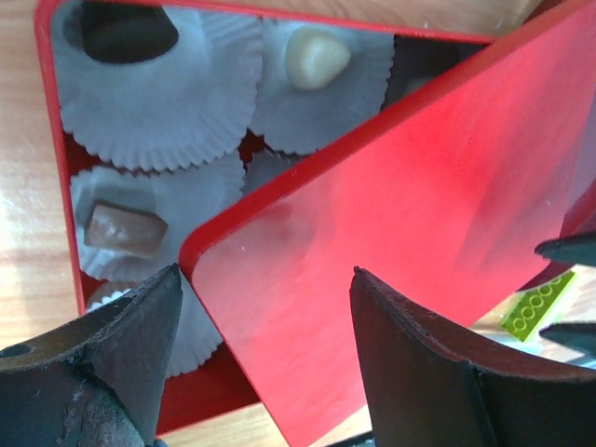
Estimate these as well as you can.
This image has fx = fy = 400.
I want the one farther from the camera, pixel (111, 122) or pixel (331, 78).
a: pixel (331, 78)
b: pixel (111, 122)
a
Guess how far pixel (156, 115) is from the lens.
a: 9 cm
b: 18 cm
c: 35 cm
b
Work out how much farther pixel (563, 192) lies from the camera than pixel (588, 33) does.
a: 20 cm
b: 7 cm
c: 12 cm
d: 4 cm
b
Work out how far pixel (201, 171) is from pixel (111, 122).
a: 3 cm
b: 5 cm
b
